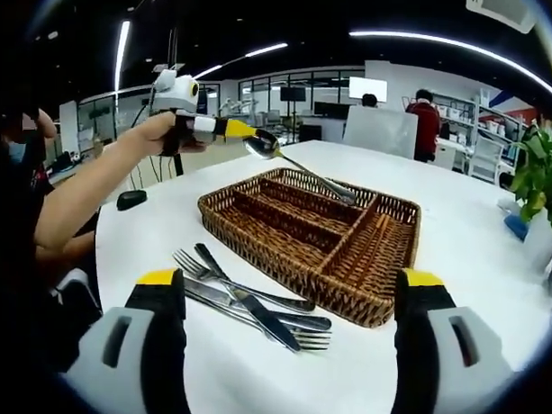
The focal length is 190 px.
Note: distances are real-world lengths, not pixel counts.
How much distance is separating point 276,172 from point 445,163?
2.755 m

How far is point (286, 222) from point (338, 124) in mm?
3934

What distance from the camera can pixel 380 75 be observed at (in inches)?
124.78

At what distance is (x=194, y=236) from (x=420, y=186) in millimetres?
695

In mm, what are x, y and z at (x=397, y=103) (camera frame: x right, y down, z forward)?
(2698, -2273, 3127)

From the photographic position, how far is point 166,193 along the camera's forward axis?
1.626 ft

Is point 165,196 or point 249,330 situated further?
point 165,196

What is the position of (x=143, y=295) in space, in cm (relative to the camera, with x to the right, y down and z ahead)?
(-6.5, 4.5, 6.9)

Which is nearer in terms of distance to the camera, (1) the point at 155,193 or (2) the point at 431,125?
(1) the point at 155,193

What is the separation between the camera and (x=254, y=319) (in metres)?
0.190

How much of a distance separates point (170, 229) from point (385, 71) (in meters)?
4.998

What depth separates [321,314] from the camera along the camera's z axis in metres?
0.193

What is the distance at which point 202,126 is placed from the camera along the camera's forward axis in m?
0.249

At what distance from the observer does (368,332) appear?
0.161 meters

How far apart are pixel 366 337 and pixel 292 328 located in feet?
0.275

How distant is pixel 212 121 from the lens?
253 millimetres

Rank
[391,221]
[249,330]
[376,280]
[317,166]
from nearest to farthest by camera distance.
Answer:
[249,330]
[376,280]
[391,221]
[317,166]

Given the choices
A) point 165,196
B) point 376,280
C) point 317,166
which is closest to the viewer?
point 376,280

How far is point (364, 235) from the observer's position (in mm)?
305

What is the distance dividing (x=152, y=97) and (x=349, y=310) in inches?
16.06

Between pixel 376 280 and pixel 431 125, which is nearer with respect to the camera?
pixel 376 280

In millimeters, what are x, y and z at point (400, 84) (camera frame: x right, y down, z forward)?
(2775, -2709, 2913)

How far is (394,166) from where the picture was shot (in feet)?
2.315
